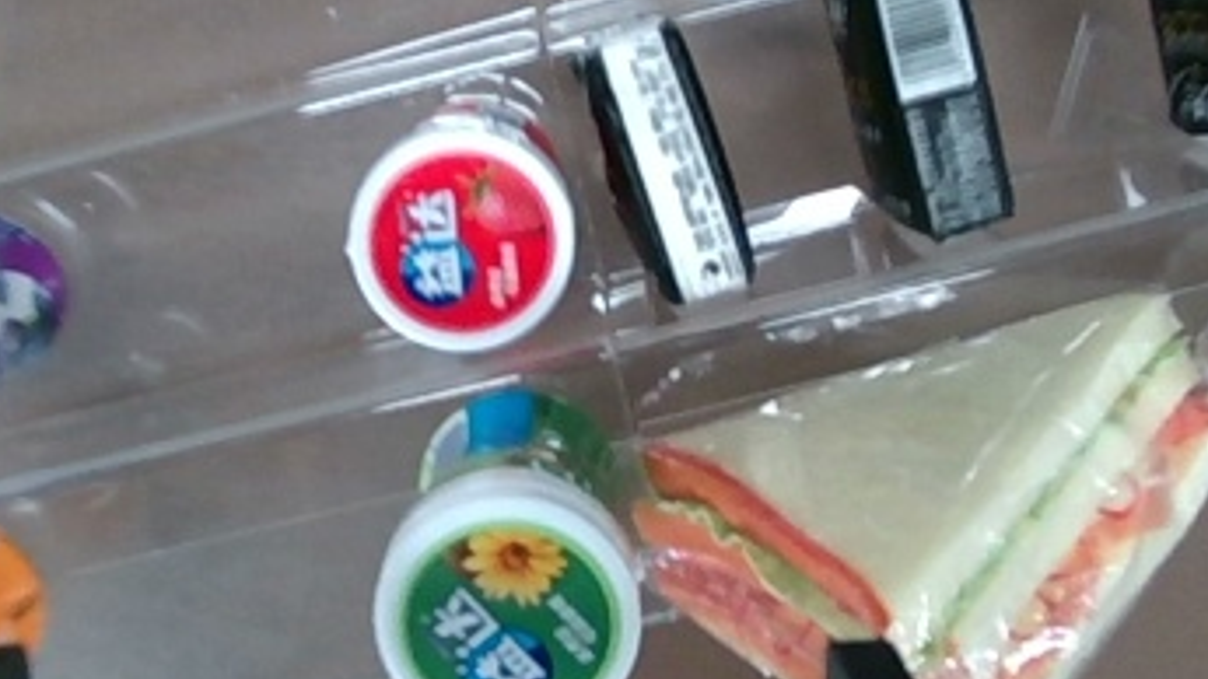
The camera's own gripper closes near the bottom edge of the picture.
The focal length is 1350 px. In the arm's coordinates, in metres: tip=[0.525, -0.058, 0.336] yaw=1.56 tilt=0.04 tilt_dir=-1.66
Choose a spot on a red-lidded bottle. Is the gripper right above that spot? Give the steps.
Red-lidded bottle: at (463, 239)
Where the gripper would land: (517, 318)
Gap right in the picture: about -0.012 m
Gap up in the picture: about 0.020 m
Picture right, in the arm's axes = (cos(yaw), sin(yaw)) = (cos(1.56), sin(1.56)) = (0.011, 1.000)
Picture up, in the arm's axes = (-sin(yaw), cos(yaw)) = (-1.000, 0.011)
Move = gap right * picture right + gap up * picture up = -0.012 * (0.011, 1.000) + 0.020 * (-1.000, 0.011) = (-0.020, -0.012) m
Target = tip + move = (0.525, -0.058) + (-0.020, -0.012) = (0.505, -0.070) m
Length of the move = sqrt((-0.020)^2 + (-0.012)^2) = 0.023 m
Lined up (within 0.02 m)? 0.023 >= 0.02, so no
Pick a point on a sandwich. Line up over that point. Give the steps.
Sandwich: at (933, 505)
Where the gripper would land: (517, 318)
Gap right in the picture: about 0.086 m
Gap up in the picture: about -0.027 m
Picture right, in the arm's axes = (cos(yaw), sin(yaw)) = (cos(1.56), sin(1.56)) = (0.011, 1.000)
Picture up, in the arm's axes = (-sin(yaw), cos(yaw)) = (-1.000, 0.011)
Move = gap right * picture right + gap up * picture up = 0.086 * (0.011, 1.000) + (-0.027) * (-1.000, 0.011) = (0.028, 0.086) m
Target = tip + move = (0.525, -0.058) + (0.028, 0.086) = (0.553, 0.028) m
Length of the move = sqrt(0.028^2 + 0.086^2) = 0.090 m
Lined up already (within 0.02 m)? 0.090 >= 0.02, so no
